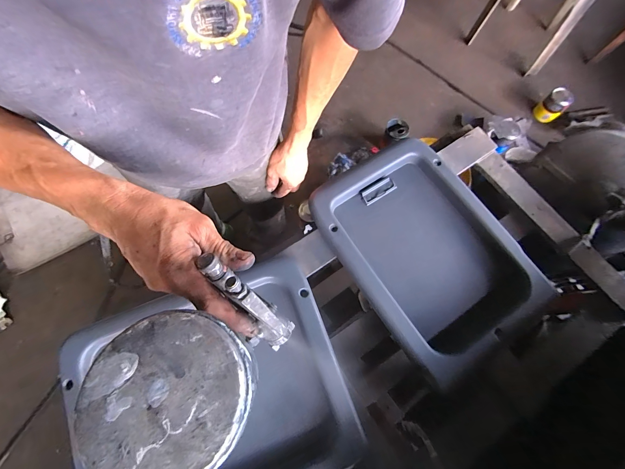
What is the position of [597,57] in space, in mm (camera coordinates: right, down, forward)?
(1368, -851, 1387)

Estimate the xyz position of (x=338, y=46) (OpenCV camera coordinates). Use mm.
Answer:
(32, -230, 354)

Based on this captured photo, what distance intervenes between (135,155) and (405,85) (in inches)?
65.51

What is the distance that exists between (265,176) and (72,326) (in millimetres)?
1187

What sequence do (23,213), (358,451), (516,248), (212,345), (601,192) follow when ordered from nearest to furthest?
(212,345) < (358,451) < (516,248) < (601,192) < (23,213)

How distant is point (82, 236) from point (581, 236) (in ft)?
5.890

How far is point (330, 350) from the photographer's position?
488 mm

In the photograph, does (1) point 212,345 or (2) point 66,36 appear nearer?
(1) point 212,345

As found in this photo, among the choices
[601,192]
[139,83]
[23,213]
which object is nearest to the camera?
[139,83]

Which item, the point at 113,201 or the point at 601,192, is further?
the point at 601,192

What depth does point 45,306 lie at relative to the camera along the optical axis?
1.149 meters

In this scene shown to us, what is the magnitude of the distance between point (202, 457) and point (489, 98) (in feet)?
5.857

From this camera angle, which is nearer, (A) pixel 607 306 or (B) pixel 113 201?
(B) pixel 113 201

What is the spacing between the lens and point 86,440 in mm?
126

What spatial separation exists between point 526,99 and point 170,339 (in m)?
1.891

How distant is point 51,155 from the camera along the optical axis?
23.7 centimetres

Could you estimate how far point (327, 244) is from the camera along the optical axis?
1.782 ft

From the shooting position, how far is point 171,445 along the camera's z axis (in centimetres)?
12.7

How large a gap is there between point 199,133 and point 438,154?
47.3cm

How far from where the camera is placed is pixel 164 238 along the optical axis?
0.742 ft

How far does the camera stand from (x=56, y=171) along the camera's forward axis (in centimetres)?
23.0

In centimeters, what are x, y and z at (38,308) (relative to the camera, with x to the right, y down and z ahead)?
(-107.4, 29.1, 113.0)

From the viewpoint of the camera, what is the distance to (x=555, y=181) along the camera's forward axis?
27.85 inches
